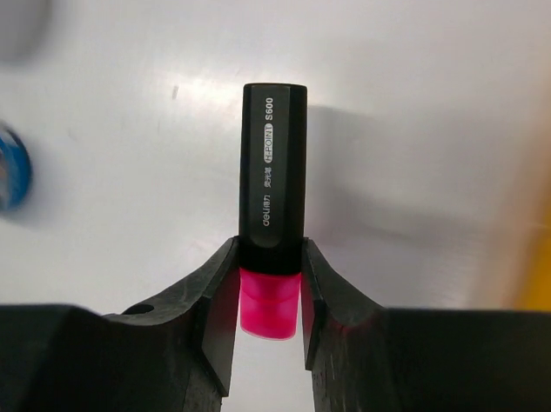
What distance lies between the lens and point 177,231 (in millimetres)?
219

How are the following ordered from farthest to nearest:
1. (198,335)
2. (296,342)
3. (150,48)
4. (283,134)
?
(296,342) → (150,48) → (283,134) → (198,335)

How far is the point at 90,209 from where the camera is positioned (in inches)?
8.99

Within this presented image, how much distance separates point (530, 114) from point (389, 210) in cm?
8.4

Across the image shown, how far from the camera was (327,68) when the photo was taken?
181mm

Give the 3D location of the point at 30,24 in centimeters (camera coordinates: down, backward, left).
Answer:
(-11.0, -20.9, 14.9)

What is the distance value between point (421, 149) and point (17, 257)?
0.923 feet

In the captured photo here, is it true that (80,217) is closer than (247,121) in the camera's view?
No

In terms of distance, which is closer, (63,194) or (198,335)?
(198,335)

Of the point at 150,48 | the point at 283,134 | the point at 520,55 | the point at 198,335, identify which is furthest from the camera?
the point at 150,48

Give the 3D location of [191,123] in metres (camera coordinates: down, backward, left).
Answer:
(-0.049, -0.202, 0.050)

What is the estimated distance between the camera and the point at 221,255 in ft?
0.395

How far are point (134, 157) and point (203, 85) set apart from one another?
0.063 meters

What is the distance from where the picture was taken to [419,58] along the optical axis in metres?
0.171

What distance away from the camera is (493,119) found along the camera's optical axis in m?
0.170

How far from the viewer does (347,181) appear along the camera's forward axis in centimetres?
19.1

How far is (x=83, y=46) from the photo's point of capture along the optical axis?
8.09 inches

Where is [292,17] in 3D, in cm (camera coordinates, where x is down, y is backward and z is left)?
(-10.0, -17.9, -0.9)

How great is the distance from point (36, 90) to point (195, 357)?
0.226 m

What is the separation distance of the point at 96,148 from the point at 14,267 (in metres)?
0.117

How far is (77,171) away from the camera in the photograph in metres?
0.224

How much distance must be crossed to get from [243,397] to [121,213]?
0.492 feet
